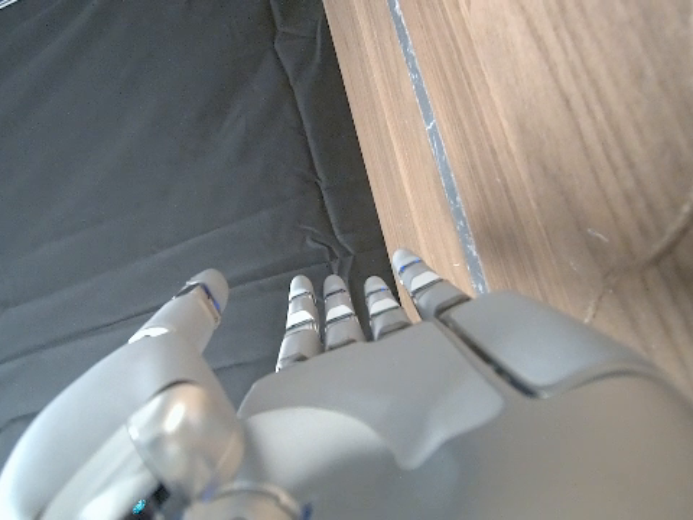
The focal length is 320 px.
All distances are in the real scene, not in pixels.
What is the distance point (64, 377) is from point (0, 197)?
361mm

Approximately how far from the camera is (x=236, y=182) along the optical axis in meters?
0.515

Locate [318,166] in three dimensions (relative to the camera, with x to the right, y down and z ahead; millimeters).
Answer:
(-49, -138, 522)

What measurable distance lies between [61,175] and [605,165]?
0.744m

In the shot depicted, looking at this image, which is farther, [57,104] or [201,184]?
[57,104]

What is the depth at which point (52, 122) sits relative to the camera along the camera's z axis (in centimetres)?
55.7

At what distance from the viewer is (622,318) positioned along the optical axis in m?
0.134

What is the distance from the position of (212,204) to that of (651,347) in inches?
20.19

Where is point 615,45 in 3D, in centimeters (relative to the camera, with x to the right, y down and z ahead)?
(8.1, -6.0, 11.4)

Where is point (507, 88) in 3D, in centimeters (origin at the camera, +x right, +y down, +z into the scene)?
(7.3, -7.4, 16.6)

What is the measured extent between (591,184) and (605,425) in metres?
0.107

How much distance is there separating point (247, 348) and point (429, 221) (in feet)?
0.992

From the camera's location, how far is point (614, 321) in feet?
0.453

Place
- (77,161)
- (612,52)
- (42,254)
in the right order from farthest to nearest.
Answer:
(77,161), (42,254), (612,52)

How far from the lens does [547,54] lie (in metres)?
0.140

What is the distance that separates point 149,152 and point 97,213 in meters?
0.134

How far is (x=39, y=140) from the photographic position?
547mm

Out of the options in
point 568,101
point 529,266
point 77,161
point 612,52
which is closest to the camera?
point 612,52

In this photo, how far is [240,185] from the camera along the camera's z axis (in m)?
0.513

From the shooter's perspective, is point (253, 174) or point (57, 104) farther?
point (57, 104)

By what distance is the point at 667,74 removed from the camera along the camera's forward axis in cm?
10.3

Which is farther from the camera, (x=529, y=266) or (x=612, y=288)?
(x=529, y=266)

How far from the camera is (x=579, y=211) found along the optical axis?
142mm
